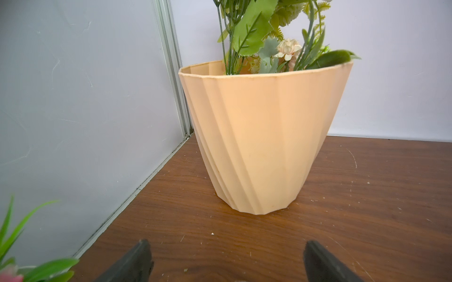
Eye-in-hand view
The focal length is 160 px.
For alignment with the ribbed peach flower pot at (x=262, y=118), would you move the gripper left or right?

right

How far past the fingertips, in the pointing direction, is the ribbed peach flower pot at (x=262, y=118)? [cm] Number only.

8.1

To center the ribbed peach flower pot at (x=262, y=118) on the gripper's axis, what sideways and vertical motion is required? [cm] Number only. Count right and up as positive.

3.4, 4.8

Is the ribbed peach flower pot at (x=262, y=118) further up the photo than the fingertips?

yes

